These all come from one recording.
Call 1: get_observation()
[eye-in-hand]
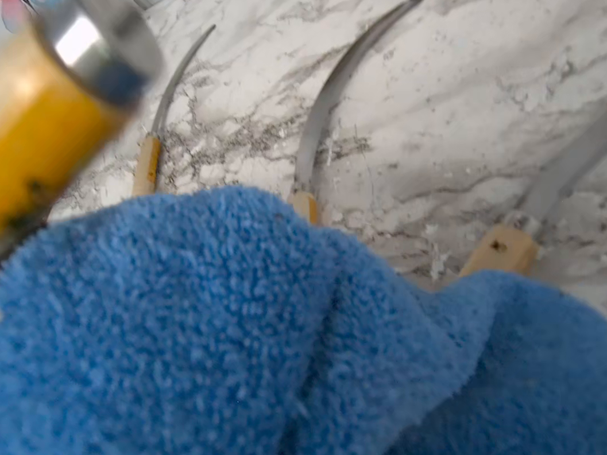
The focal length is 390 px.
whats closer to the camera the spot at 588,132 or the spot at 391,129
The spot at 588,132
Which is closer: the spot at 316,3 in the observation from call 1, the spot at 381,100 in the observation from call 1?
The spot at 381,100 in the observation from call 1
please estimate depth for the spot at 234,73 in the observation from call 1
41.5 cm
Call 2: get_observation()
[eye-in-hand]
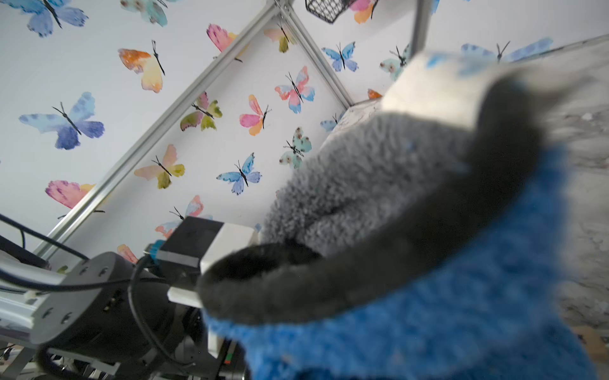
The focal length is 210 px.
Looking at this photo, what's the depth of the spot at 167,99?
59.1 cm
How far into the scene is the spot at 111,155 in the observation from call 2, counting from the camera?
55.0 cm
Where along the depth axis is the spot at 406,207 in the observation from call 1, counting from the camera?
23.8 cm
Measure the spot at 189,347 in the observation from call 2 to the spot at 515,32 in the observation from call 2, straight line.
66.0 cm
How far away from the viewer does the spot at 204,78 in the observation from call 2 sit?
58.6 cm
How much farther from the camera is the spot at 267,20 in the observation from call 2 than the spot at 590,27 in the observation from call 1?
41.6 cm
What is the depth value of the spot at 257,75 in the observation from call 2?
68.7 cm
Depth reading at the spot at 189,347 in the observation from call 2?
16.4 cm
